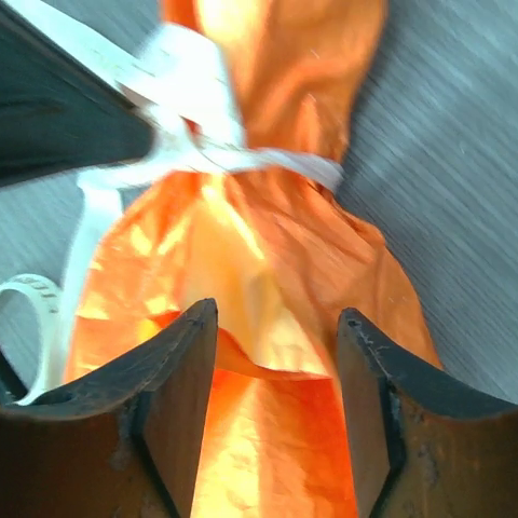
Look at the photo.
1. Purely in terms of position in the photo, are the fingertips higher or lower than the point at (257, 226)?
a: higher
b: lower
b
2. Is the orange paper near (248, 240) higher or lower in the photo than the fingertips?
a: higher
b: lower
a
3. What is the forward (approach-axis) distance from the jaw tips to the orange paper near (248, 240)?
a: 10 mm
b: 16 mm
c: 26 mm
c
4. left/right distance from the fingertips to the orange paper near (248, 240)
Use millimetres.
9 mm left.
